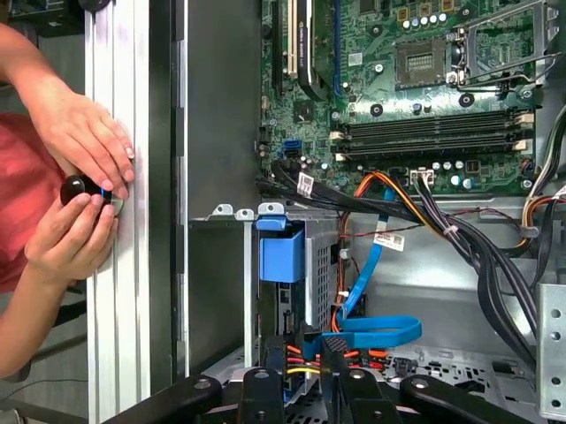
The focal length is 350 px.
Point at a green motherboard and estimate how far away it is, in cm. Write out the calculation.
Position in the image: (405, 88)
Endpoints: (262, 98), (537, 98)
Size in the image = 537 - 262 = 275 px
True size ≈ 24.5 cm
Distance from the camera = focal length · true size / size in the image = 350 · 24.5 / 275 = 31.2 cm
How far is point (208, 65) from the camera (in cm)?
26.2
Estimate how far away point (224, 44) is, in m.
0.29
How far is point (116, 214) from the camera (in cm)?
47.8
